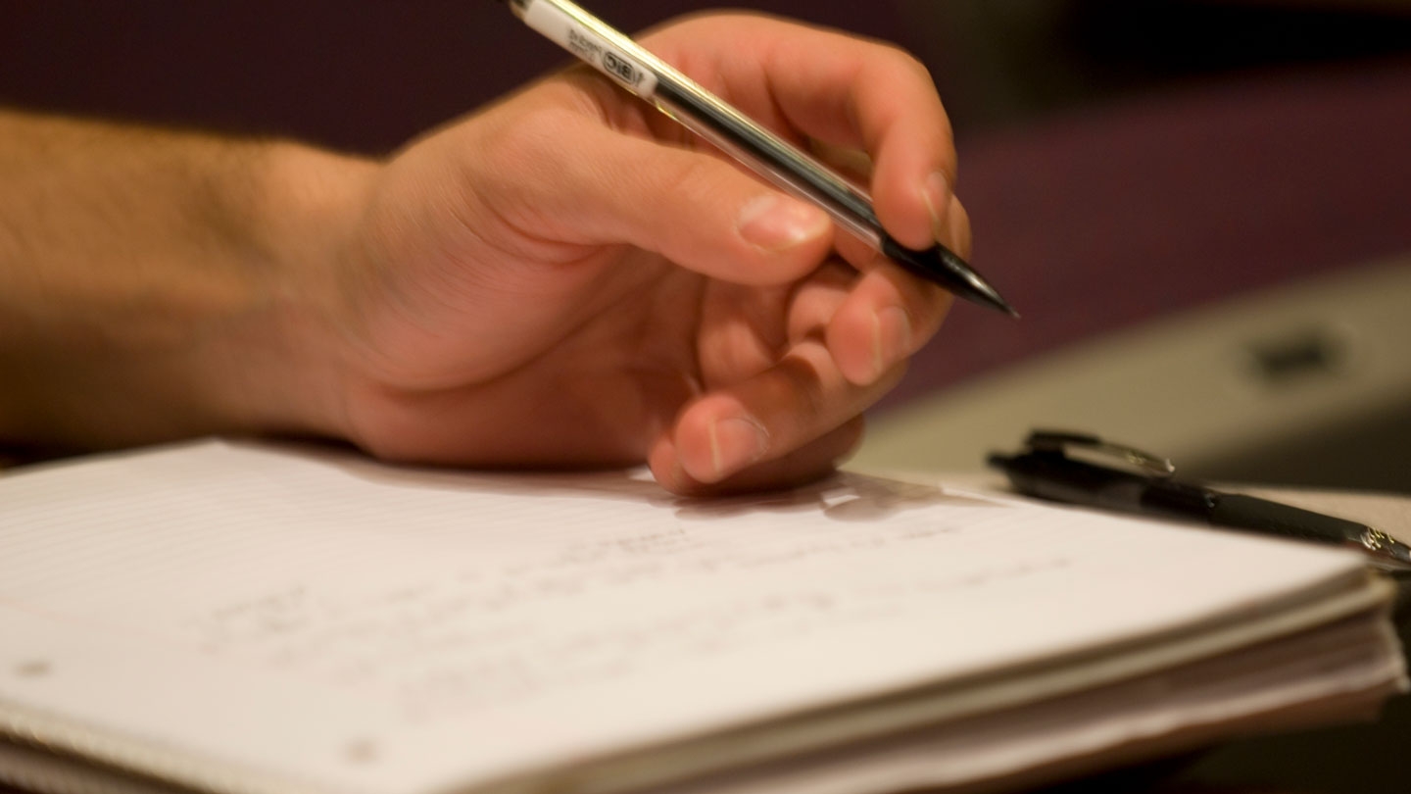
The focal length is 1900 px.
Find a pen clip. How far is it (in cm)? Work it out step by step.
Pixel: (1099, 448)
Edge pixels: (1029, 434), (1174, 467)
Apparent span = sqrt((1174 - 1029)**2 + (467 - 434)**2) = 149 px
Physical span ~ 3.3 cm
Depth = focal length * physical span / apparent span = 1900 * 3.3 / 149 = 42.1 cm
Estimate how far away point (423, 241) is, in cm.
42.8
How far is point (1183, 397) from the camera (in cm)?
62.5
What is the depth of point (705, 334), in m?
0.459
